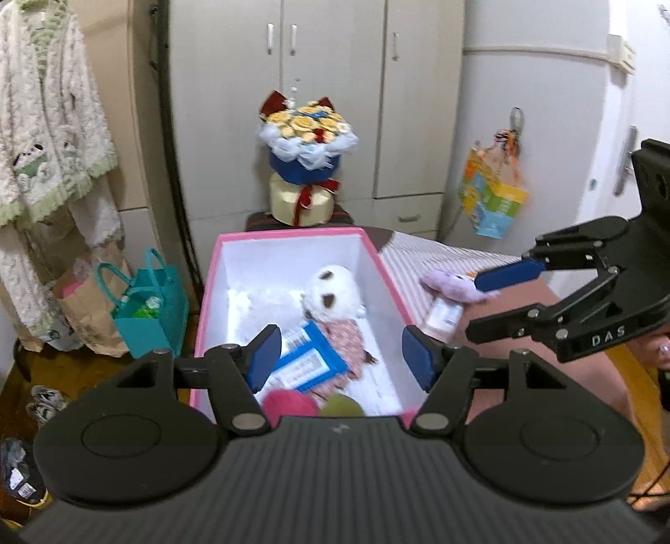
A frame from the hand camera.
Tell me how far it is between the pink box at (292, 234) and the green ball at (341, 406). approximately 24.0 centimetres
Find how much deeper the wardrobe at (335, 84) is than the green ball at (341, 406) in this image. approximately 62.9 centimetres
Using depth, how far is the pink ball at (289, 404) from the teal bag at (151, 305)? approximately 85.5 centimetres
